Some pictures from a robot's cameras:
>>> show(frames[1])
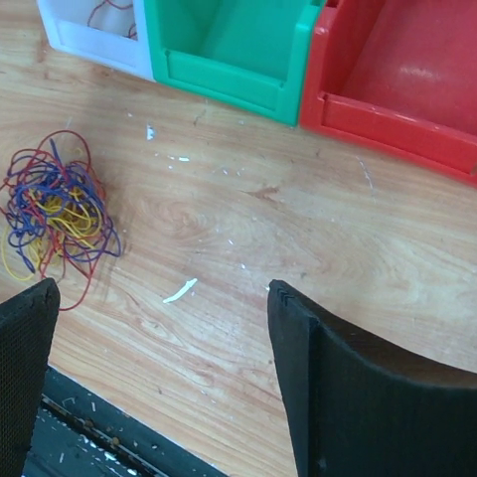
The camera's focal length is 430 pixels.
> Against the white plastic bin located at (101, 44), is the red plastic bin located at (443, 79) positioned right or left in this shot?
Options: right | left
right
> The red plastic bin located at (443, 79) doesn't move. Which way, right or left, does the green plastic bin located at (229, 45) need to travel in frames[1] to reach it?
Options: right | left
right
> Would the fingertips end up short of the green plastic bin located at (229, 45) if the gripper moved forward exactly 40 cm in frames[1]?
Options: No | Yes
No
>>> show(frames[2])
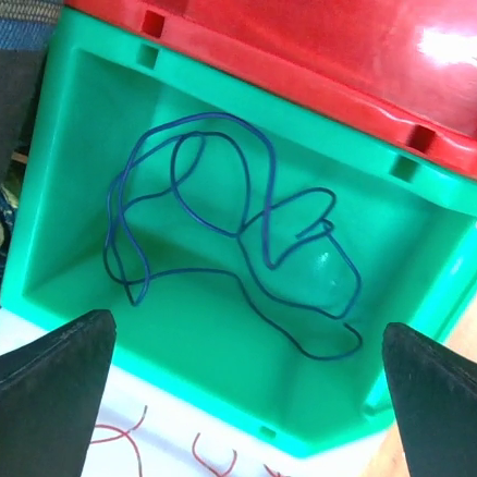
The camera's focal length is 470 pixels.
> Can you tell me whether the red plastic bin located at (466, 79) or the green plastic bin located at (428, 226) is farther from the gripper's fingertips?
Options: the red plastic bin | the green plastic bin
the red plastic bin
